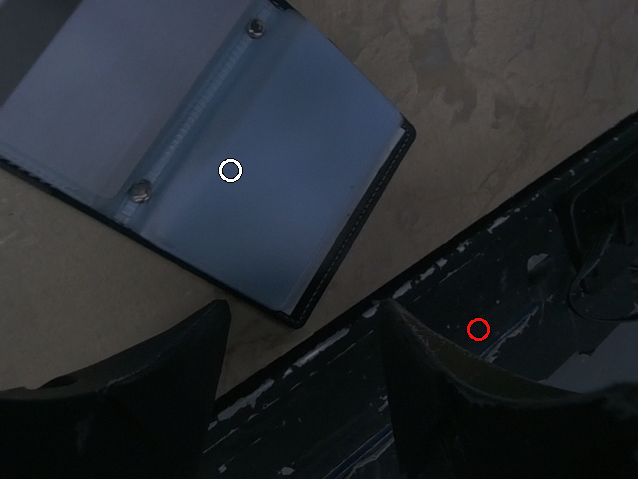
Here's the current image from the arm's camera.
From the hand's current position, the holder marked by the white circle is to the left.
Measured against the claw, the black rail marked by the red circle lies right.
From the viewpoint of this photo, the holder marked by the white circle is 13.8 cm away.
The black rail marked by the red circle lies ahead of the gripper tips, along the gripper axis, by 2.6 cm.
